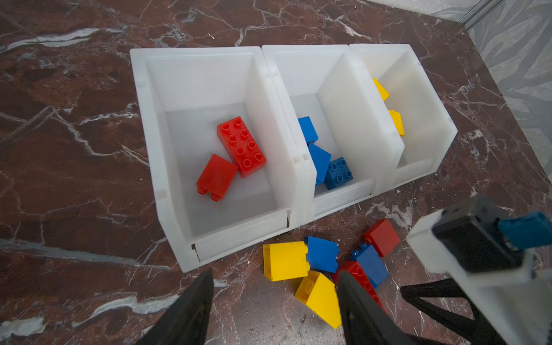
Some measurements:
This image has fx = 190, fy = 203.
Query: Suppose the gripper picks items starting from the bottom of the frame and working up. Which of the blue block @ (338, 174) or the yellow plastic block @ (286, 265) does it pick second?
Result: the blue block
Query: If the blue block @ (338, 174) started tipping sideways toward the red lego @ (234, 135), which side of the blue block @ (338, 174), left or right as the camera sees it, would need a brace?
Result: left
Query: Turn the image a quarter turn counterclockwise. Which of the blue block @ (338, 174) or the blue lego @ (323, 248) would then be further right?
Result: the blue lego
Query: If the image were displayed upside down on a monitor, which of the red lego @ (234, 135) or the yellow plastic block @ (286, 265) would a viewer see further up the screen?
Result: the yellow plastic block
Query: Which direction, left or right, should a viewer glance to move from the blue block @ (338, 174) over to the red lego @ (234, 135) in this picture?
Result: left
